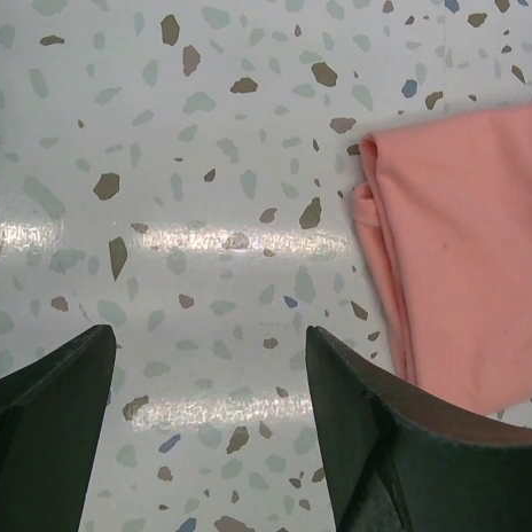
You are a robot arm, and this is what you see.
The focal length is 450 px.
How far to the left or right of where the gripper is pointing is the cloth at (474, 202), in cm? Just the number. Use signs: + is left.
-18.2
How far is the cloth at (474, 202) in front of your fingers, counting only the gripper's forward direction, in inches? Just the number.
6.4
